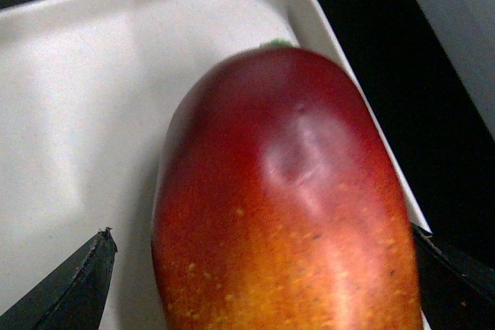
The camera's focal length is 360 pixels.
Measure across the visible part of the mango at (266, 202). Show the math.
Actual size ≈ 5.3 cm
Endpoints: (158, 202), (404, 202)
Size in the image = 404 - 158 = 246 px
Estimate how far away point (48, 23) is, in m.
0.124
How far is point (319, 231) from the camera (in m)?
0.066
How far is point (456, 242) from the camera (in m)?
0.110
